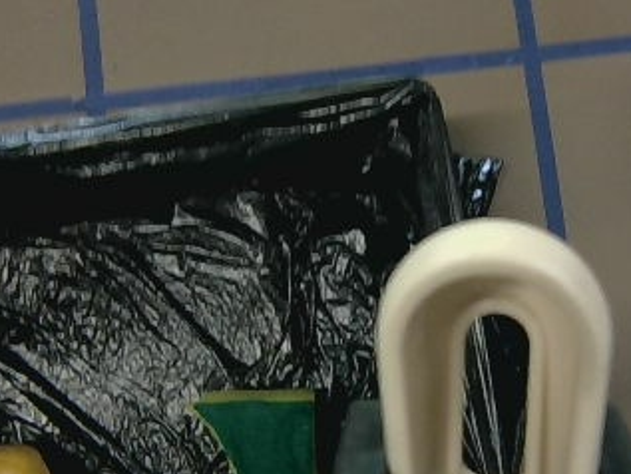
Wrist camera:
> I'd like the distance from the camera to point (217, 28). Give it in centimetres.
52.0 cm.
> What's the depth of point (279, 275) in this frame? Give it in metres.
I'd estimate 0.477 m.
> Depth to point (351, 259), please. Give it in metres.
I'd estimate 0.472 m.
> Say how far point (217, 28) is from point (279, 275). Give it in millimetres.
Straight line: 146 mm.
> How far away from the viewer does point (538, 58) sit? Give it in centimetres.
Its depth is about 50.1 cm.
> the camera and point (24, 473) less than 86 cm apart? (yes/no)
Yes.
